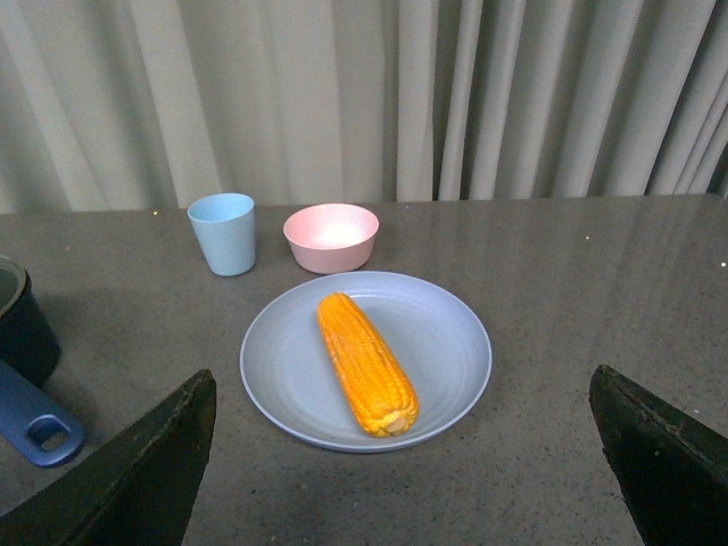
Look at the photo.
How far would my fingertips travel in a straight line to get to the plate seen at x=438, y=340? Use a full sentence. From the fingertips, the distance to the plate seen at x=438, y=340 comes to 35.2 centimetres.
In the tool frame, what's the up/down move from the current aim to the pot handle seen at x=49, y=437? Use a full sentence. To line the gripper up with the pot handle seen at x=49, y=437 in its own frame, it must move 15.0 centimetres down.
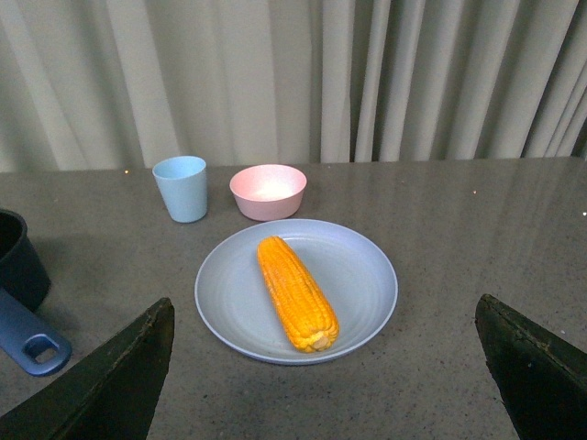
How far would my fingertips travel in a straight line to get to the corn seen at x=306, y=315? Use a full sentence. From the fingertips, the distance to the corn seen at x=306, y=315 comes to 25.3 centimetres.
In the tool frame, what's the up/down move from the current aim to the pot handle seen at x=29, y=341? Use a full sentence. To line the gripper up with the pot handle seen at x=29, y=341 in its own frame, it must move 14.0 centimetres down.
